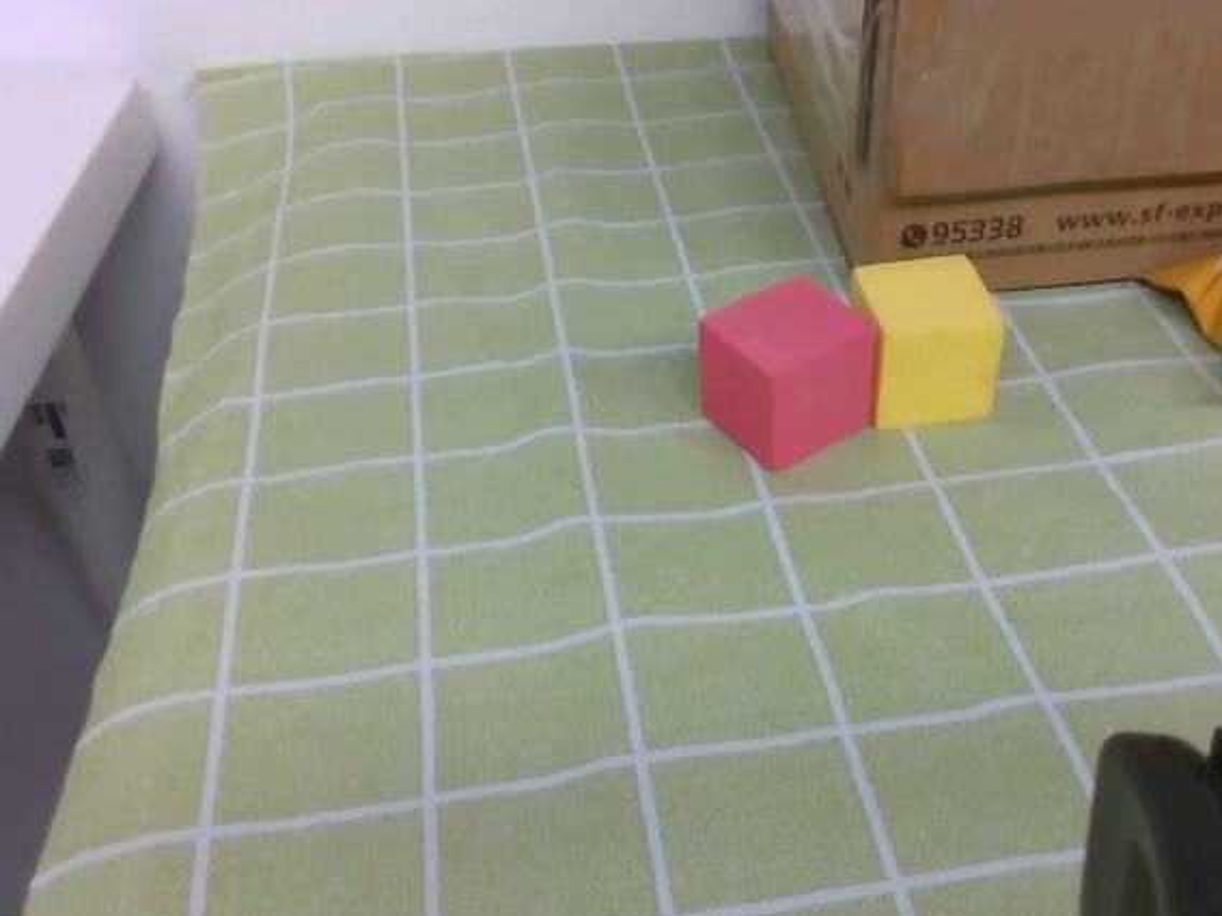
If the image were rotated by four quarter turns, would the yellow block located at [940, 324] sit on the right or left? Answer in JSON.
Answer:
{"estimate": "right"}
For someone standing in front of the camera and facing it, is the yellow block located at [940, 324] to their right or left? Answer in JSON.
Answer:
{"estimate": "left"}
